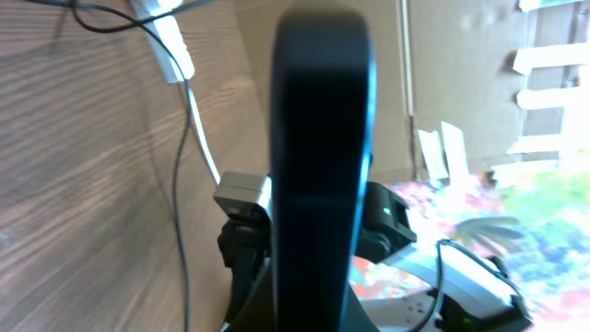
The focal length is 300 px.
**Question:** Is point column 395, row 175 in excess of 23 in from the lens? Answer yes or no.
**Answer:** yes

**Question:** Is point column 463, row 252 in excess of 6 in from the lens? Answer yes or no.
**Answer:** yes

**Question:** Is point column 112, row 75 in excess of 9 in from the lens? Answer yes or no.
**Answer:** yes

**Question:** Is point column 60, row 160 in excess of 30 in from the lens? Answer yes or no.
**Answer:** no

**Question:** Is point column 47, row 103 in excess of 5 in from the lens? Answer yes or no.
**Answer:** yes

